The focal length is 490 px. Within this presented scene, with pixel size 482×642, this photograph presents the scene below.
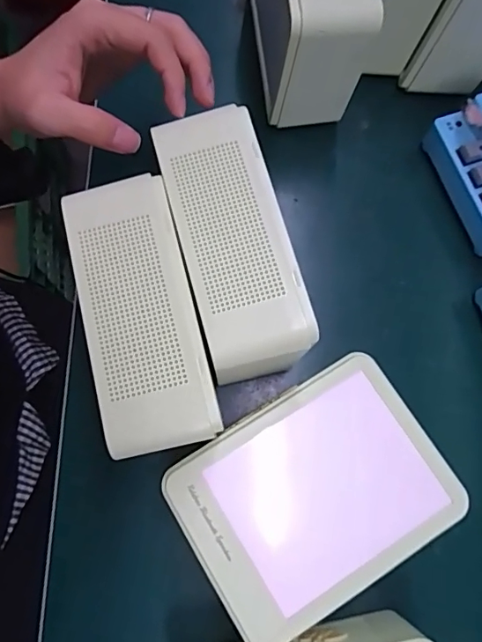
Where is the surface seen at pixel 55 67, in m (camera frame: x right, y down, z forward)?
(-0.099, -0.134, 0.252)

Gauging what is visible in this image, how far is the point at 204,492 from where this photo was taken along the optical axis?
0.27 m

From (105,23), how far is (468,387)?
31.6 cm

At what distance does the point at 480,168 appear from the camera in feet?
1.14

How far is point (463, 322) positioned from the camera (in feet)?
1.18

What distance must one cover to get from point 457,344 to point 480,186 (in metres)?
0.11

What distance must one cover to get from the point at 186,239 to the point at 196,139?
0.184 ft

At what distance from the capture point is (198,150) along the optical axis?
25.7 centimetres

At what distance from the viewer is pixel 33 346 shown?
17.56 inches

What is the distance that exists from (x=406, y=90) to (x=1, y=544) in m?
0.49

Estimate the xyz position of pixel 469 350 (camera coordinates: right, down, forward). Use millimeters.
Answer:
(156, 20, 354)

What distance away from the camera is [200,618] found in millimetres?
309

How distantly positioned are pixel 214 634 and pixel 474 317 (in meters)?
0.27

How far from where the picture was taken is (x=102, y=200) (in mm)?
250

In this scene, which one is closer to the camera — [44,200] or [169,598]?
[169,598]

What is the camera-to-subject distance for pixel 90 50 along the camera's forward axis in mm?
255

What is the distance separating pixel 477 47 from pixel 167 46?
8.89 inches

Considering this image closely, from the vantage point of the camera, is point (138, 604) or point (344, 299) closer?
point (138, 604)

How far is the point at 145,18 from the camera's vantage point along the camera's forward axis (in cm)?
25.6

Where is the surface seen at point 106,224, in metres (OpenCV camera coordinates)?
(-0.069, -0.049, 0.245)

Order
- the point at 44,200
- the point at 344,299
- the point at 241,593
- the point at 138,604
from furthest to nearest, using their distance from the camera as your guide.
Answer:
the point at 44,200 → the point at 344,299 → the point at 138,604 → the point at 241,593

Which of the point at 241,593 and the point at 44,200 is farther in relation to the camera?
the point at 44,200

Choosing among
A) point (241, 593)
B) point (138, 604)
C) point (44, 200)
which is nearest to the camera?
point (241, 593)
